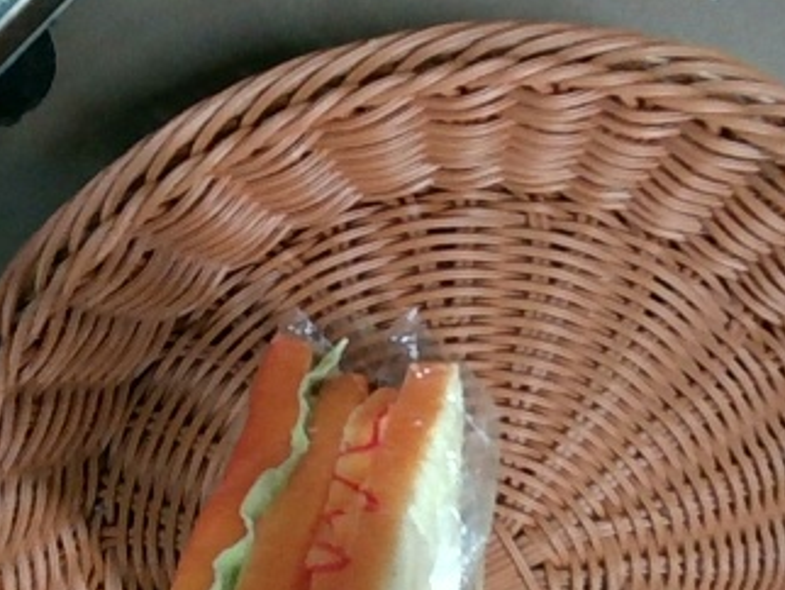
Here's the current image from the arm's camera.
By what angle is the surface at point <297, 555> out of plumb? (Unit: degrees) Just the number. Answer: 19
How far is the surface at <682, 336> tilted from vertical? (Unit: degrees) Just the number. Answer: 81
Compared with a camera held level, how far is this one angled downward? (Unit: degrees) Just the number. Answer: 81
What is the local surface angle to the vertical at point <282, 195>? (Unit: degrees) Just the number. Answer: 28
